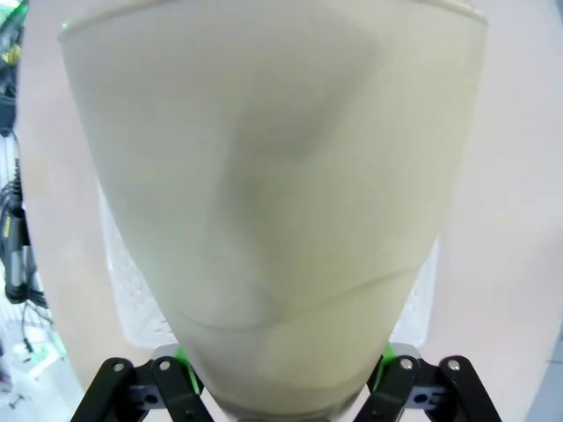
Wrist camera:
- Estimate depth: pixel x=458, y=348. Report lengths in m. Answer in JSON.
- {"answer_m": 0.271}
- What's the distance between pixel x=481, y=178 and the basket at pixel x=133, y=300 in m? Answer in JSON.
- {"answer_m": 0.336}
- What depth does the camera see the basket at pixel x=133, y=300 at in m? Answer in JSON.
- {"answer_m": 0.275}
